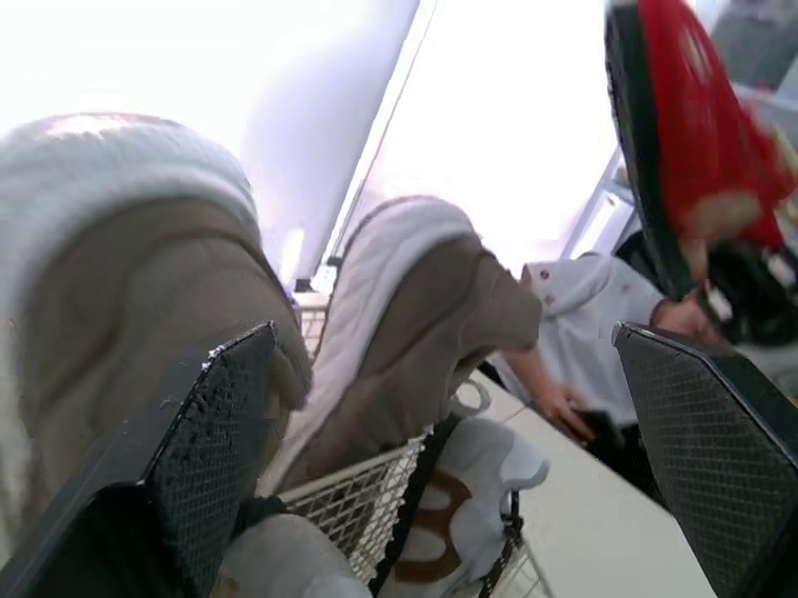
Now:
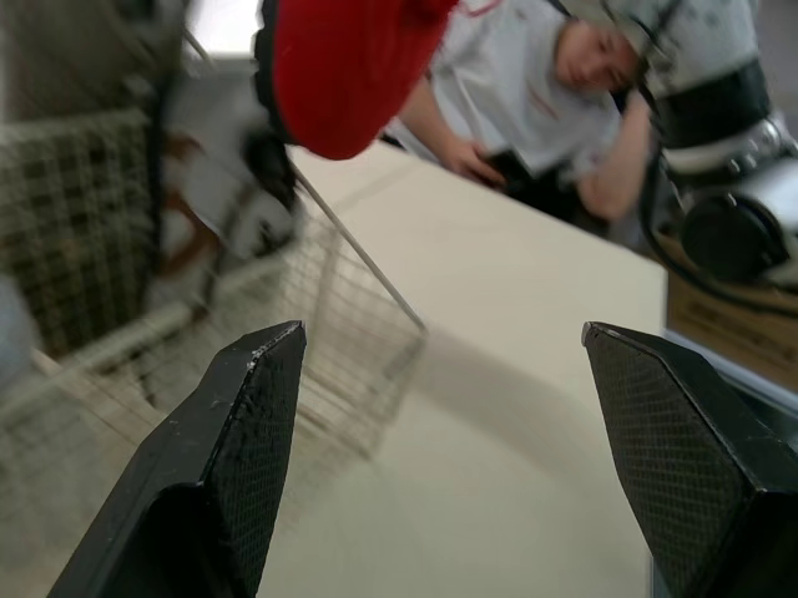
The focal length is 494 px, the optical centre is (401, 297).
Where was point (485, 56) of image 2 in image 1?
[587, 314]
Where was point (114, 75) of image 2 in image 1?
[421, 429]
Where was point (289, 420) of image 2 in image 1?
on the gripper
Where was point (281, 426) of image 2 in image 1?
on the gripper
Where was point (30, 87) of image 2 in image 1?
[363, 425]
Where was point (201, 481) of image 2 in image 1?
on the gripper
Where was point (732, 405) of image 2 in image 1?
on the gripper
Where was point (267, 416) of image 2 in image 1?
on the gripper
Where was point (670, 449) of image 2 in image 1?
on the gripper
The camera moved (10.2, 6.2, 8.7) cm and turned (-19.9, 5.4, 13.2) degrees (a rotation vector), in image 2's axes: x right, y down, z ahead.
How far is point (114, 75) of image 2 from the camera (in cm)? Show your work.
In image 1: (421, 429)
Lens distortion: small
Without the rotation = (421, 429) rotated by (19.9, -5.4, -13.2) degrees = (384, 253)
Parallax in x = 384 − 114 = 270 px
Pixels from centre = 384 − 401 = -17 px
Depth = (focal length × move right − pixels from centre × move ahead) / parallax = (494 × 10.2 − (-17) × 8.7) / 270 = (5038.8 − (-147.9)) / 270 = 5186.7 / 270 = 19.2 cm
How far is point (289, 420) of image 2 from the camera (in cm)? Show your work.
In image 1: it moves with the camera, so can't triangulate
Depth ≈ 8.7 cm
